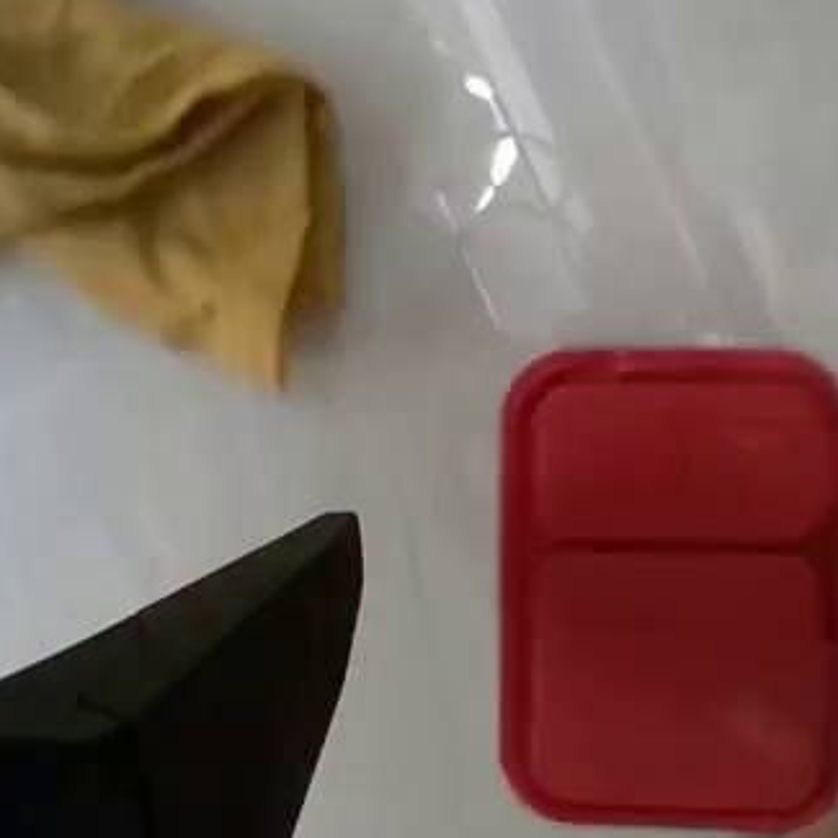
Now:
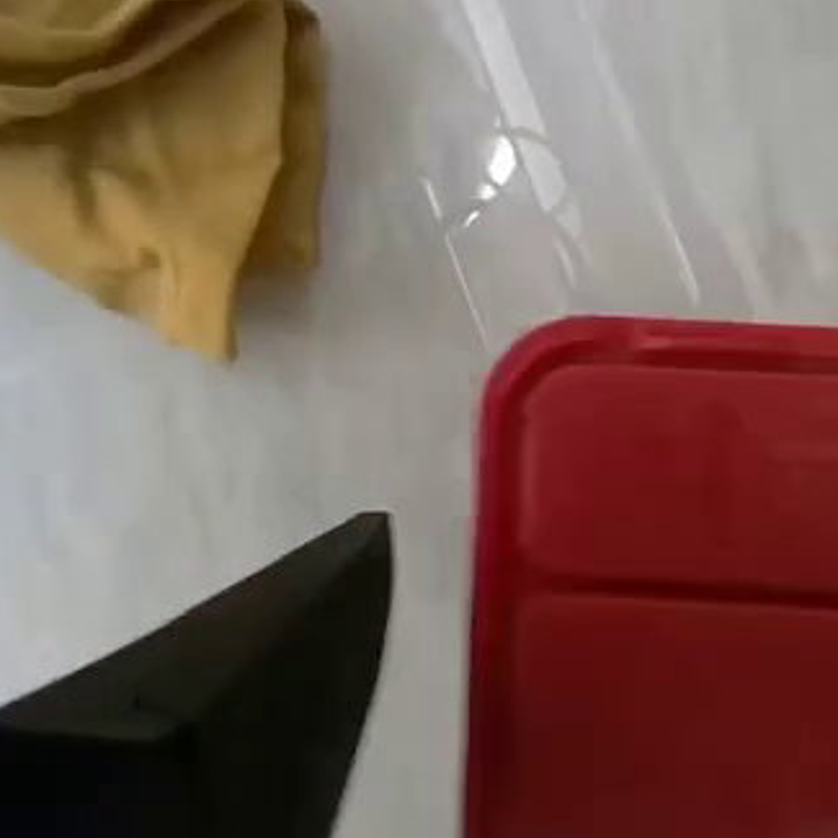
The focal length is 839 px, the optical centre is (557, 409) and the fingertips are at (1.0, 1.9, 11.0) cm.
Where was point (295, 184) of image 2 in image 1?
[321, 240]
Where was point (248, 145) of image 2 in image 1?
[281, 207]
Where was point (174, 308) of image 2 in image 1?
[233, 348]
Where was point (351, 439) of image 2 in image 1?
[389, 440]
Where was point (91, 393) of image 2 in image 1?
[167, 419]
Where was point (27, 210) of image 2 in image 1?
[106, 277]
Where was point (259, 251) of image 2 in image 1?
[299, 294]
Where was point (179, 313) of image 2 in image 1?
[237, 352]
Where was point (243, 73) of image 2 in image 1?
[272, 150]
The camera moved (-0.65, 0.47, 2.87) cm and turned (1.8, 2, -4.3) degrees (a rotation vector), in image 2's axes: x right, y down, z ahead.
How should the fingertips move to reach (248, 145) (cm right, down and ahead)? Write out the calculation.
Match in image 1: (281, 207)
Lens distortion: small
Corrected for the turn = (281, 207) rotated by (-1.8, -2, 4.3) degrees = (265, 211)
Shift in y = 211 − 145 = 66 px
Pixels from centre = 211 − 409 = -198 px
Depth = (focal length × move down − pixels from centre × move ahead) ÷ shift = (839 × 0.47 − (-198) × 2.87) ÷ 66 = (394.33 − (-568.26)) ÷ 66 = 962.59 ÷ 66 = 14.6 cm
Right of the camera = (x − centre x) × depth ÷ focal length = (248 − 557) × 14.6 ÷ 839 = -5.4 cm
Down from the camera = (y − centre y) × depth ÷ focal length = (145 − 409) × 14.6 ÷ 839 = -4.6 cm
Offset = (right, down, depth) − fingertips = (-5.4, -4.6, 14.6) − (1.0, 1.9, 11.0) = (-6.4, -6.5, 3.6) cm
Would closing now pinch that exact spot? no
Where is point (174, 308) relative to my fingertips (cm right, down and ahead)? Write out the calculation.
Match in image 1: (233, 348)
Lens distortion: small
Corrected for the turn = (233, 348) rotated by (-1.8, -2, 4.3) degrees = (204, 348)
Shift in y = 348 − 308 = 40 px
Pixels from centre = 348 − 409 = -61 px
Depth = (focal length × move down − pixels from centre × move ahead) ÷ shift = (839 × 0.47 − (-61) × 2.87) ÷ 40 = (394.33 − (-175.07)) ÷ 40 = 569.4 ÷ 40 = 14.2 cm
Right of the camera = (x − centre x) × depth ÷ focal length = (174 − 557) × 14.2 ÷ 839 = -6.5 cm
Down from the camera = (y − centre y) × depth ÷ focal length = (308 − 409) × 14.2 ÷ 839 = -1.7 cm
Offset = (right, down, depth) − fingertips = (-6.5, -1.7, 14.2) − (1.0, 1.9, 11.0) = (-7.5, -3.6, 3.2) cm
Would closing now pinch that exact spot? no
